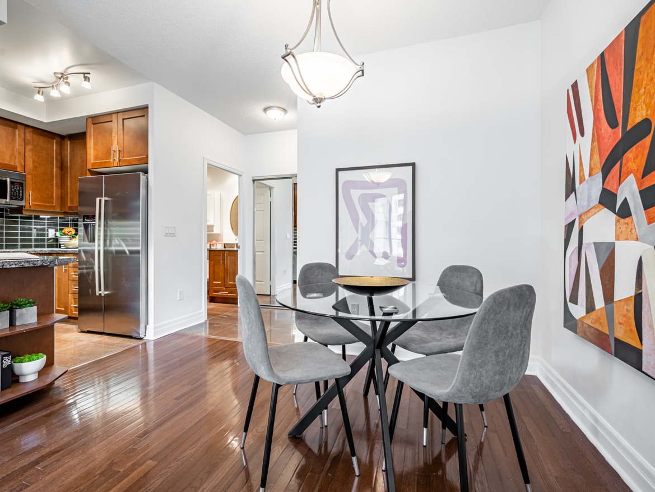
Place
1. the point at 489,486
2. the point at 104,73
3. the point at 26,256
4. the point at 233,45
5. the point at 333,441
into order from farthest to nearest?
the point at 104,73, the point at 233,45, the point at 26,256, the point at 333,441, the point at 489,486

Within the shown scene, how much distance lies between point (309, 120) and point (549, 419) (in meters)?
2.99

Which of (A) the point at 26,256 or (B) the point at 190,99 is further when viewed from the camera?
(B) the point at 190,99

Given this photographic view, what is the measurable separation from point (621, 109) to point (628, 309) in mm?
889

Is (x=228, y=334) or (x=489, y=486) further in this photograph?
(x=228, y=334)

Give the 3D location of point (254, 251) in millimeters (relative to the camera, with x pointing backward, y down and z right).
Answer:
(-5365, 87, -1148)

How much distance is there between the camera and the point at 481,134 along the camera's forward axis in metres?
2.79

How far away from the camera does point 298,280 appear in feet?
8.36

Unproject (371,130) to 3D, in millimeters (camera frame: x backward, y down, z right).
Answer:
(-3108, -1052, 400)

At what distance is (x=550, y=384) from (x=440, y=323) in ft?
3.11

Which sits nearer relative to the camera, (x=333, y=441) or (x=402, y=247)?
(x=333, y=441)

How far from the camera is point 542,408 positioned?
213 centimetres

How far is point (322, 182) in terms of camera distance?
3.27 meters

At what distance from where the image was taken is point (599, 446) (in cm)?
169

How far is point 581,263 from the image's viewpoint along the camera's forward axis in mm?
1906

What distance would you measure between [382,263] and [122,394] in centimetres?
218

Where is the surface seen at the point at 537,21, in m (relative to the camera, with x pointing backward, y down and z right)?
(-2.65, -1.75, 1.64)

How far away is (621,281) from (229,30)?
3.04m

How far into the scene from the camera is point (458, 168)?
112 inches

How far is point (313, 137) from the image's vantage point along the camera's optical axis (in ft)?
10.9

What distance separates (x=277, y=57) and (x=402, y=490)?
10.9 ft

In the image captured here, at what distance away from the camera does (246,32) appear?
108 inches

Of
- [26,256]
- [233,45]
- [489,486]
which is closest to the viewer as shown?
[489,486]
